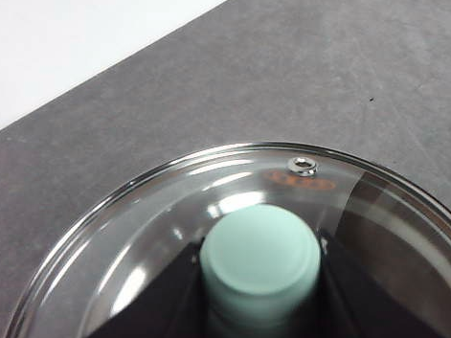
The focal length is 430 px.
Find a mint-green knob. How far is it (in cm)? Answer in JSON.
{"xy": [260, 252], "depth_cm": 10.6}
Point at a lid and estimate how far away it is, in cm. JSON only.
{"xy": [414, 247], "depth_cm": 16.1}
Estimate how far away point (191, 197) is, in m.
0.188
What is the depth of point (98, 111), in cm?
47.8
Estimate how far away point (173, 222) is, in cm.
18.3
